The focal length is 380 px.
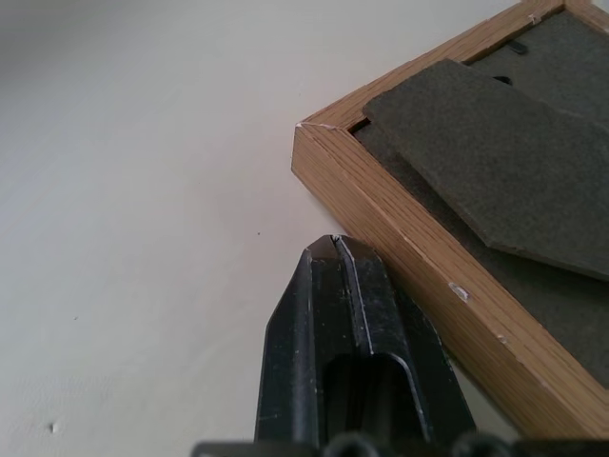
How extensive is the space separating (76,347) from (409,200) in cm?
8.9

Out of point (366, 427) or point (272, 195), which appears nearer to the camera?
point (366, 427)

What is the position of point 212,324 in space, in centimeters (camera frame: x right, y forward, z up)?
(-2.4, 9.6, -2.4)

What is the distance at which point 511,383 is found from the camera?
0.079 metres

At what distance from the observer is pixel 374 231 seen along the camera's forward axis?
3.61 inches

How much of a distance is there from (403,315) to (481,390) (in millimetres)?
39

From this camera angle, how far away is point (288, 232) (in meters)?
0.110

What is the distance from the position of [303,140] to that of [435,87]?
1.56 inches

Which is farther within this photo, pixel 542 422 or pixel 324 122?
pixel 324 122

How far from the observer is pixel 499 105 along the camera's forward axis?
0.101m

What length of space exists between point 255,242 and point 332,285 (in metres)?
0.044

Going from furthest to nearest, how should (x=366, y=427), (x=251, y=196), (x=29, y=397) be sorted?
(x=251, y=196)
(x=29, y=397)
(x=366, y=427)

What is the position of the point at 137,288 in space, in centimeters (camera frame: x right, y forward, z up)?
(-4.4, 9.9, -1.5)

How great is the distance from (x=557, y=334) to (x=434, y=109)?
0.200 feet

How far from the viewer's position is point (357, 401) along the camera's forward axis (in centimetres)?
6.2

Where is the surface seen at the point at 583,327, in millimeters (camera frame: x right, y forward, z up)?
(60, 80, -21)

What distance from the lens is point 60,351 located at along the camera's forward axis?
0.091 meters

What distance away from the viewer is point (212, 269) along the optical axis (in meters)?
0.102

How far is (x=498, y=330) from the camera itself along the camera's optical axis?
76mm

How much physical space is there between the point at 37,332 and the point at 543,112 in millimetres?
144

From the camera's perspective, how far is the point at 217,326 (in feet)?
0.314

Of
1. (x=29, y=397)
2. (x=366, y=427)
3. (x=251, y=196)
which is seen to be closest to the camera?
(x=366, y=427)

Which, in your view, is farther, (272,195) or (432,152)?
(272,195)
